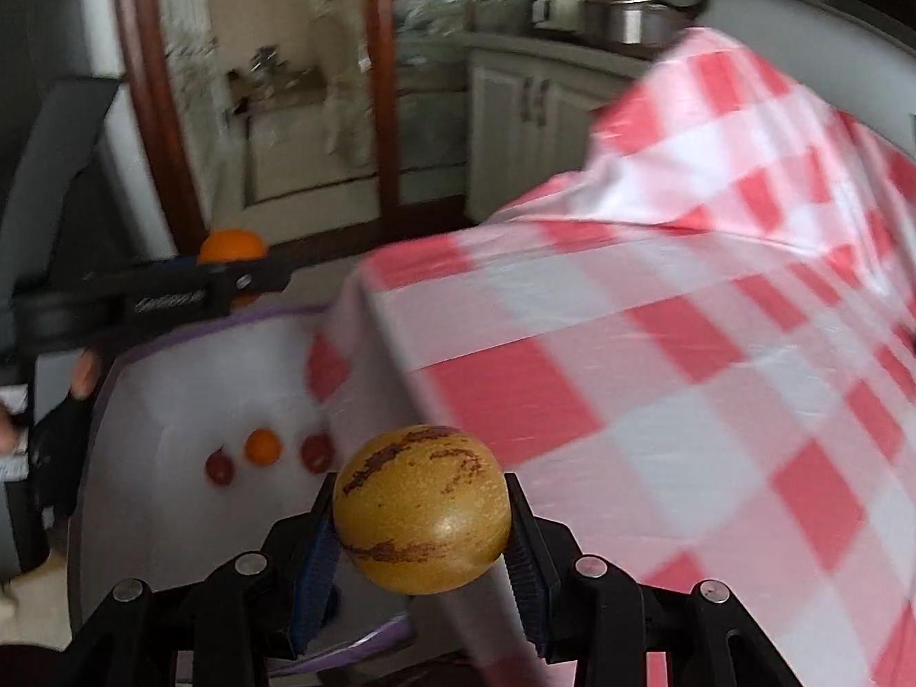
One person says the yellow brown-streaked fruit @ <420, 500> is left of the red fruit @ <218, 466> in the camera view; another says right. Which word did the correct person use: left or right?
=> Right
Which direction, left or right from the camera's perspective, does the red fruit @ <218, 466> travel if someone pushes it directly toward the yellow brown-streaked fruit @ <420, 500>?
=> Right
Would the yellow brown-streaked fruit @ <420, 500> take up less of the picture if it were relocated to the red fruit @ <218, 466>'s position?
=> Yes
